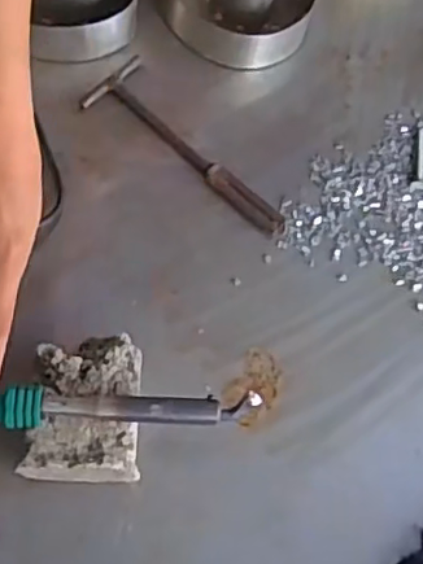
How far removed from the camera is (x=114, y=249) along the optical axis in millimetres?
680

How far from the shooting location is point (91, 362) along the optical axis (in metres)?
0.578

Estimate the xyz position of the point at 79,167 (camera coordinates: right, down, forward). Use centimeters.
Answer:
(-12.1, -10.5, 70.6)

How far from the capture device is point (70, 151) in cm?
71.1

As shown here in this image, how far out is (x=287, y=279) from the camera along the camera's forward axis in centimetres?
69.2

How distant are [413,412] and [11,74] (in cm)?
41.5

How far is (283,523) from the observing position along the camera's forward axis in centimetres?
61.5

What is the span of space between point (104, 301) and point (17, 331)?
0.077 m

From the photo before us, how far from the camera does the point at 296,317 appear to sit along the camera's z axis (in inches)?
26.84

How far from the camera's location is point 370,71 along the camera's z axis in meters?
0.791

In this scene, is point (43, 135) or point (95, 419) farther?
point (43, 135)

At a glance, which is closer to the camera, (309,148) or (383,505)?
(383,505)

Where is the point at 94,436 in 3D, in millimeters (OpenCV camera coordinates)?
(-83, 107, 559)

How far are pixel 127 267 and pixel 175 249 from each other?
4.6 centimetres

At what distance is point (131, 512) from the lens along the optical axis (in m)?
0.602

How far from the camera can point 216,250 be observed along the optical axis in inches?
27.26

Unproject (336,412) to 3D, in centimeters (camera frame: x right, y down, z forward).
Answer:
(10.0, 10.4, 65.5)

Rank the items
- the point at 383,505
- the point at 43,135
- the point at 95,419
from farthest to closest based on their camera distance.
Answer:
the point at 43,135
the point at 383,505
the point at 95,419

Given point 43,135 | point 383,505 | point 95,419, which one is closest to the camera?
point 95,419

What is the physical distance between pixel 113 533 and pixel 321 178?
14.09 inches

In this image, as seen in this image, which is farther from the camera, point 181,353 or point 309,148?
point 309,148

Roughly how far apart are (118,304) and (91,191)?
110mm

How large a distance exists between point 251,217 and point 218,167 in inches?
2.18
